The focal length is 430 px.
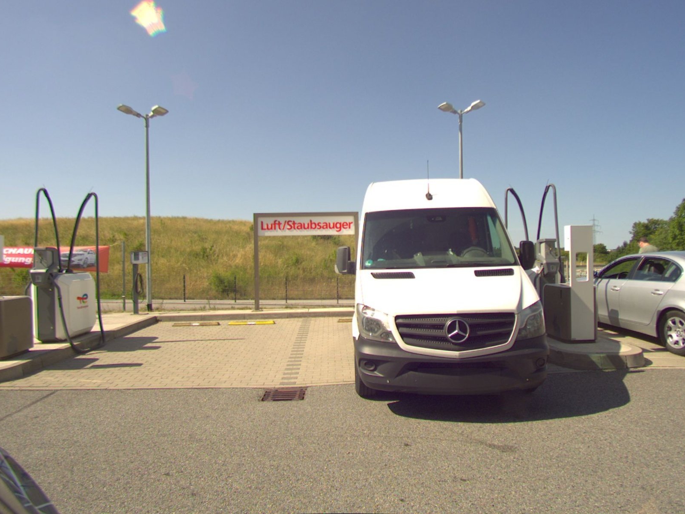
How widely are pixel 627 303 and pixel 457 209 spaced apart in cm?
407

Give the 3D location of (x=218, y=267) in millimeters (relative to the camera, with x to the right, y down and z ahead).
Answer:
(-9812, 789, 33818)

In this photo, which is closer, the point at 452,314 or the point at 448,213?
the point at 452,314

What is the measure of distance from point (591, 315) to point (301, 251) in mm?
37411

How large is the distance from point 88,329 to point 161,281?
25.0 metres

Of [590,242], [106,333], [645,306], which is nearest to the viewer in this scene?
[590,242]

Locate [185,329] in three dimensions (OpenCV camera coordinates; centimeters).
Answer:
(-333, 149, 909)

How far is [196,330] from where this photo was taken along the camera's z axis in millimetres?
9131

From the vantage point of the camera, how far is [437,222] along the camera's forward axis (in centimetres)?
596

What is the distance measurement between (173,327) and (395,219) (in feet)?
21.0

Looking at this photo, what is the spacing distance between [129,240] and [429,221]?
127ft

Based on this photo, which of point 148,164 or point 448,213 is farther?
point 148,164

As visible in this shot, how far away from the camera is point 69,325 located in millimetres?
7004

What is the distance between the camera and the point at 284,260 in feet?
126

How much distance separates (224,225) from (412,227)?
5599 cm

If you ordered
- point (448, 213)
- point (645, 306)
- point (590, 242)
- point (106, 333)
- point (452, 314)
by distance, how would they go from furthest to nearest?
1. point (106, 333)
2. point (645, 306)
3. point (590, 242)
4. point (448, 213)
5. point (452, 314)

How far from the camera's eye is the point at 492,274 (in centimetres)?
434

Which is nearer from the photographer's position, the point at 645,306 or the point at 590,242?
the point at 590,242

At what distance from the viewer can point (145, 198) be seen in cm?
1092

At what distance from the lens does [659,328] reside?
640cm

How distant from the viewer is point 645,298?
680 cm

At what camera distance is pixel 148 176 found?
1102cm

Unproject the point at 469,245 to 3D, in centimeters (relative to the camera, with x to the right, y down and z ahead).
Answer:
(178, -16, 596)
